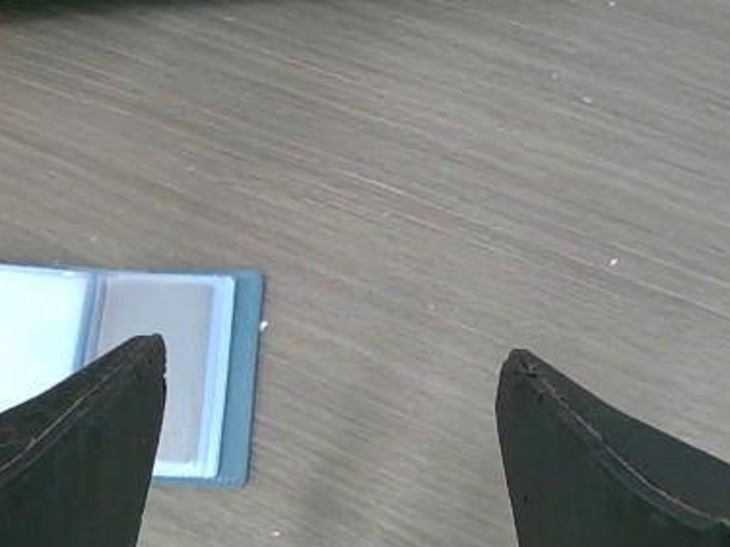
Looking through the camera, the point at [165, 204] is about 0.391 m away.
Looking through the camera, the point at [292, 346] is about 0.363 m away.
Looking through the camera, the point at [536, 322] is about 0.361 m away.
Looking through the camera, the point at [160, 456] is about 0.339 m away.
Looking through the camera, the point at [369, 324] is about 0.365 m away.
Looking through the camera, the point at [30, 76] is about 0.422 m away.
